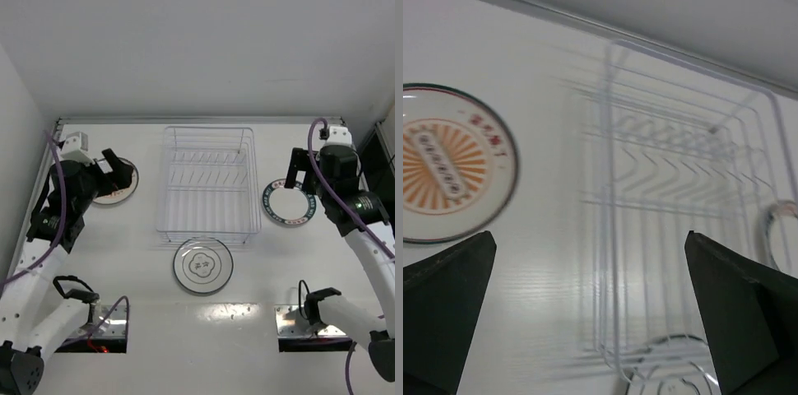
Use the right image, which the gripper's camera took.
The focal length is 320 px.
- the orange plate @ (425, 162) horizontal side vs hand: left
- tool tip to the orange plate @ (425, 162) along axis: 192 millimeters
